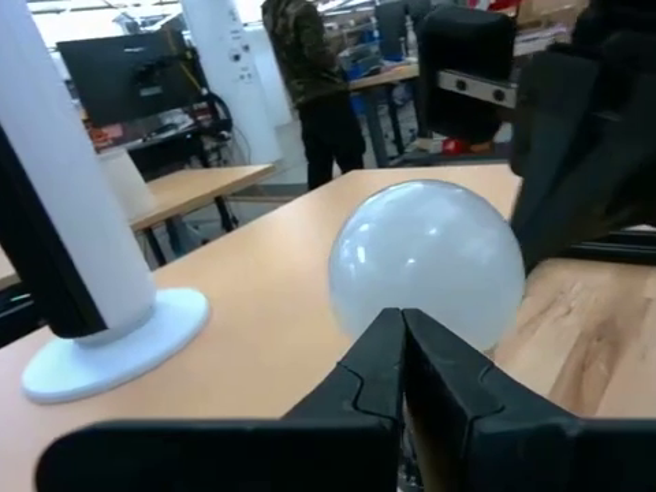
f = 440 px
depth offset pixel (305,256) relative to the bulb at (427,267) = 79 centimetres
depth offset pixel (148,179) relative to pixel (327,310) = 177 centimetres
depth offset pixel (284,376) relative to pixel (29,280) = -11 centimetres
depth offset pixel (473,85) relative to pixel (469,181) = -84 centimetres
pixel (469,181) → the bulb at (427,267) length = 100 centimetres
